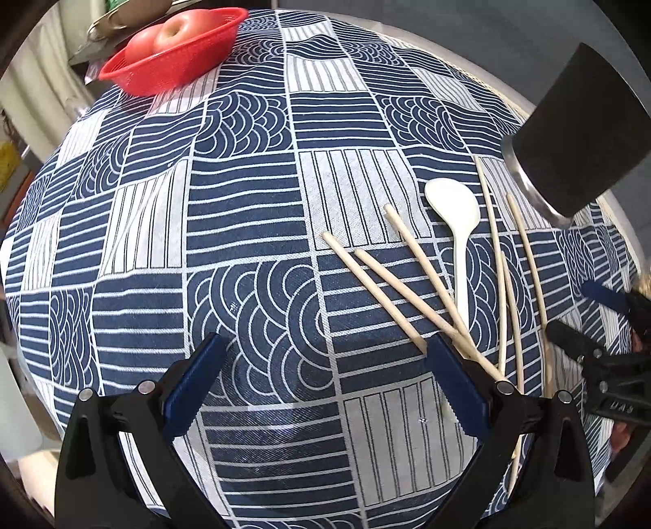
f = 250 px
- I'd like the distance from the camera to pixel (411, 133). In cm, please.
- 17.1 centimeters
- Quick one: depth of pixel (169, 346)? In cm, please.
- 10.8 centimeters
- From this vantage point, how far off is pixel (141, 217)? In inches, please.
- 5.1 inches
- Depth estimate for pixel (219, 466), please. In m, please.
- 0.090 meters
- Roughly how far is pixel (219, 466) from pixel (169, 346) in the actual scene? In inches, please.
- 2.7 inches
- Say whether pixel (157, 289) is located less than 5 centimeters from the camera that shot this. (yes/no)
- no
